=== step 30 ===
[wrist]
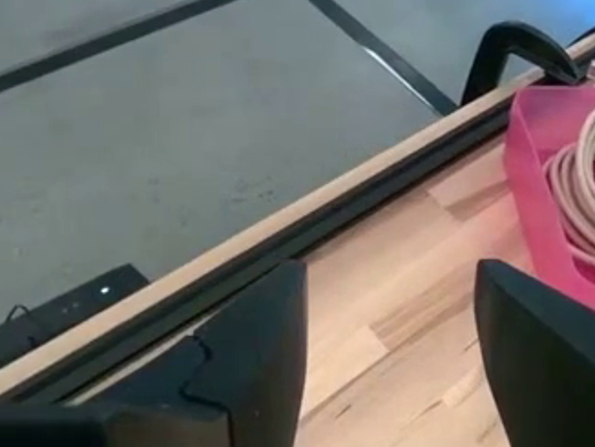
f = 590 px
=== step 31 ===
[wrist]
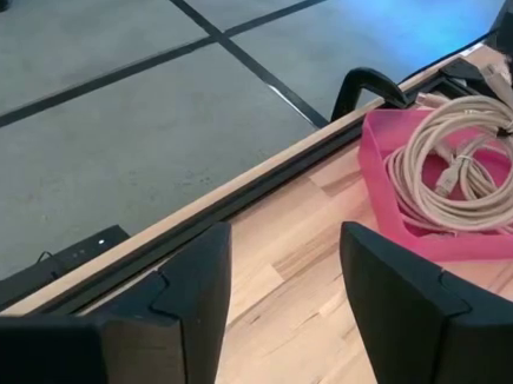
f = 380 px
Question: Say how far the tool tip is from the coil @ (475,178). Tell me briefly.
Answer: About 427 millimetres straight-line.

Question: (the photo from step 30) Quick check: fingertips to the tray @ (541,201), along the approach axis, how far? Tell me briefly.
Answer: Estimated 306 millimetres.

